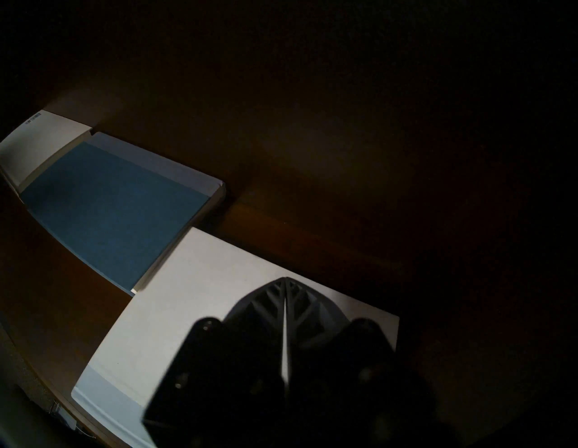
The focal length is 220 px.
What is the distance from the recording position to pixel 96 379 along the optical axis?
133mm

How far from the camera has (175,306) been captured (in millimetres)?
183

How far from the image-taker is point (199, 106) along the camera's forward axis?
0.208 meters

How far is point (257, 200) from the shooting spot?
0.897 feet

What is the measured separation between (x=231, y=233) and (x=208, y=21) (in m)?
0.207

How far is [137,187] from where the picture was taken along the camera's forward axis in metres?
0.242

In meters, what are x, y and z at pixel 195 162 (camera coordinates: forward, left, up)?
(0.271, 0.114, 0.075)

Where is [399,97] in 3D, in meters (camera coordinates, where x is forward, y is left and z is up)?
(0.141, -0.080, 0.087)

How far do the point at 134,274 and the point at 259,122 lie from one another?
0.586ft

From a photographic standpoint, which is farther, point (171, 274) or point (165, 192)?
point (165, 192)

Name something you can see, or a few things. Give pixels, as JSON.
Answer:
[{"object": "small white barcoded book", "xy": [41, 136]}]

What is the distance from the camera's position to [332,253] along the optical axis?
264 millimetres

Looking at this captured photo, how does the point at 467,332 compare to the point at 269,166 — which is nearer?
the point at 467,332

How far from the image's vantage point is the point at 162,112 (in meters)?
0.230

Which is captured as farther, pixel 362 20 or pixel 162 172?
pixel 162 172

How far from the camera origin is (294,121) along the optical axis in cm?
18.5

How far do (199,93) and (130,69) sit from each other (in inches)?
3.84

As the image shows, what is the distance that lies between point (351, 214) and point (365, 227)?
0.079 feet
